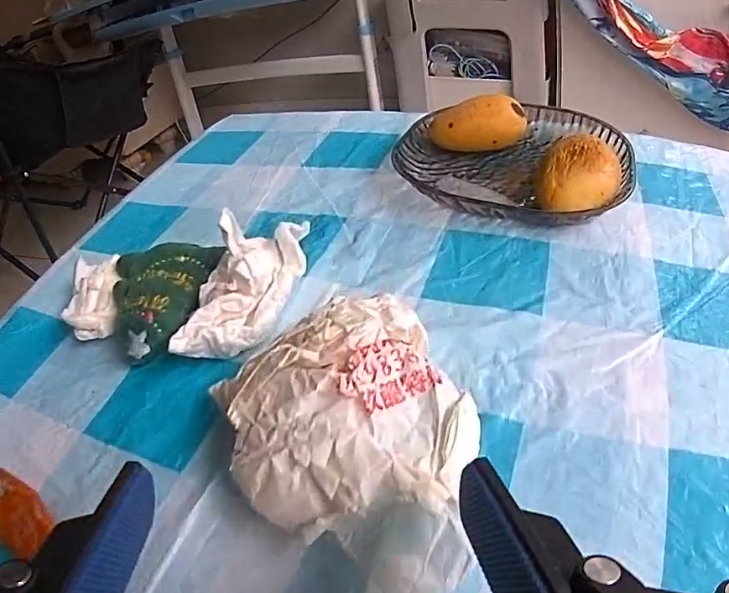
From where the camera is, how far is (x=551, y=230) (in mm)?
253

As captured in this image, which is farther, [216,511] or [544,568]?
[216,511]

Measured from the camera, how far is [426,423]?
0.147 meters

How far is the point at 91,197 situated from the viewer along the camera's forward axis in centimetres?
136.2

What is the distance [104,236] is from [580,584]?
31.8cm

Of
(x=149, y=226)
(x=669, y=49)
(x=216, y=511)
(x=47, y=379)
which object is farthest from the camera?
(x=669, y=49)

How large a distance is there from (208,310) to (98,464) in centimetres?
7.5

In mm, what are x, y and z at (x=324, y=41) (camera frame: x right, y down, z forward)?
(-94, -707, 1303)

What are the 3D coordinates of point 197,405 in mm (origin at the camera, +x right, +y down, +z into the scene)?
(-64, 42, 189)

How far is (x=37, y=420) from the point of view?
0.186m

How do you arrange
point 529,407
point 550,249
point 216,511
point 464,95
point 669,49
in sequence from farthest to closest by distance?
point 464,95 > point 669,49 > point 550,249 > point 529,407 > point 216,511

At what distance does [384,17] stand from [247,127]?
893mm

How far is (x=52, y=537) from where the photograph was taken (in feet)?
0.239

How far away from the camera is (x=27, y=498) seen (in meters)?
0.134

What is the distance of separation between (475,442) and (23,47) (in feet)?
6.089

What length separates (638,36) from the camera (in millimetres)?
838

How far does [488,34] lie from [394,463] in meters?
1.114

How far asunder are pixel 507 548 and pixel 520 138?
284 millimetres

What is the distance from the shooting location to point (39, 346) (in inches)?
8.83

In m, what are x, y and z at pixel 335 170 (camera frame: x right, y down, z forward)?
(-0.018, -0.080, 0.324)

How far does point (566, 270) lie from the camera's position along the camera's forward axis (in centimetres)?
22.8

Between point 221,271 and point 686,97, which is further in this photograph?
point 686,97
